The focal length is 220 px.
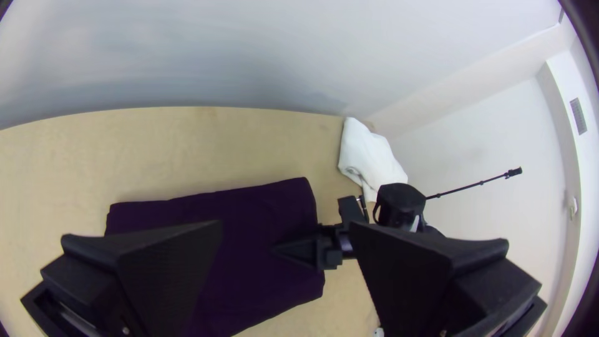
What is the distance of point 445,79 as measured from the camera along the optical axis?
2.385 feet

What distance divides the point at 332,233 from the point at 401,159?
1.819 meters

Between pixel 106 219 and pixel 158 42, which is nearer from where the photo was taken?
pixel 106 219

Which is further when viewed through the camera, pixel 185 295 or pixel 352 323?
pixel 352 323

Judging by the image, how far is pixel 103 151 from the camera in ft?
0.788

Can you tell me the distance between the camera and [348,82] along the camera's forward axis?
65.4 centimetres

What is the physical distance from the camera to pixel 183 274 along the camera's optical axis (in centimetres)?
6.7

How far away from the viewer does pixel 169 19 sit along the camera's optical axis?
0.844ft

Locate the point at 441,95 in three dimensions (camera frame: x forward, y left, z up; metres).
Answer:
(0.919, -0.886, 0.437)

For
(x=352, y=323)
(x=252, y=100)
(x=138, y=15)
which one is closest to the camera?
(x=138, y=15)

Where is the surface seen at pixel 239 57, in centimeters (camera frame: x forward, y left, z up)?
(42.5, 9.9, 25.6)

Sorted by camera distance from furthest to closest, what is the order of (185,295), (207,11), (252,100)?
1. (252,100)
2. (207,11)
3. (185,295)

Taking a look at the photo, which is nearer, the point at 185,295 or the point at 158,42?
the point at 185,295

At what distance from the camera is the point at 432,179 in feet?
5.179

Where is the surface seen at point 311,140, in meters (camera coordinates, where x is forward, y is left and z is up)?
(0.510, -0.064, 0.076)

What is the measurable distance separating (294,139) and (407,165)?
1.706 metres

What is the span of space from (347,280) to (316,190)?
0.235 meters

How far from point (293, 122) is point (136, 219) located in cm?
38.5

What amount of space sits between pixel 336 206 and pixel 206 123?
13.34 inches

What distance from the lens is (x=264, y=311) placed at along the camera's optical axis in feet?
0.985

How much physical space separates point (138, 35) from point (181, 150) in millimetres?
234

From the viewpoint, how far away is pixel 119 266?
3.8 centimetres

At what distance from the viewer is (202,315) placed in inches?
9.80
